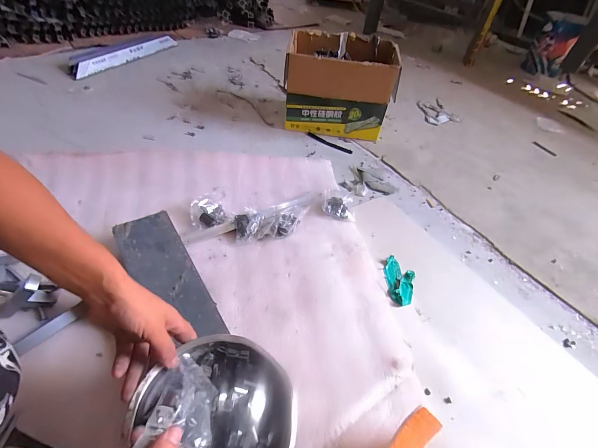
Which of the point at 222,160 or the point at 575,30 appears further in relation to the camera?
the point at 575,30

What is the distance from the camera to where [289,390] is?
373mm

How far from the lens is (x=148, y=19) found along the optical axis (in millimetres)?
1463

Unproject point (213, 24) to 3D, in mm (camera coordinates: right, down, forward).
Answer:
(-465, -1087, 1641)

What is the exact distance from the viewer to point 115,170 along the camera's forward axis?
731 mm

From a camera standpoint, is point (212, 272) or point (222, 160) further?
point (222, 160)

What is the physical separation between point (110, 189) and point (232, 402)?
1.955ft

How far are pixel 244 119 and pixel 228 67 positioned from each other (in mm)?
494

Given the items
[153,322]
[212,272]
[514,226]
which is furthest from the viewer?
[514,226]

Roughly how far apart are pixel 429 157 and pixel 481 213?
10.60 inches

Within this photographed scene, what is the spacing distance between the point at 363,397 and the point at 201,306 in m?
0.292

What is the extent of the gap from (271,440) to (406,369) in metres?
0.259

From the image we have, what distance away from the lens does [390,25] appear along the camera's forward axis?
75.97 inches

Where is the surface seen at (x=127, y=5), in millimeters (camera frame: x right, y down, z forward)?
(-796, -1018, 1402)

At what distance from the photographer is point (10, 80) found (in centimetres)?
108.4

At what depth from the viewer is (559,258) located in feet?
2.378

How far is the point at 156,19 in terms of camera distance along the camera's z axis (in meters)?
1.472

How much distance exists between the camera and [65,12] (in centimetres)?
127.8

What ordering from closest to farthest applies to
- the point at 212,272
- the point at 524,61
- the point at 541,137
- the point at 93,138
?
the point at 212,272 → the point at 93,138 → the point at 541,137 → the point at 524,61

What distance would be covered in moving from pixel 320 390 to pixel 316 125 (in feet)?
2.557

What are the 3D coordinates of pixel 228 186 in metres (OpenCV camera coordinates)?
(-0.180, -0.094, 0.764)

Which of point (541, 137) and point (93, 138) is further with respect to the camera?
point (541, 137)

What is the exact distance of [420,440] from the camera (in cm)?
39.6
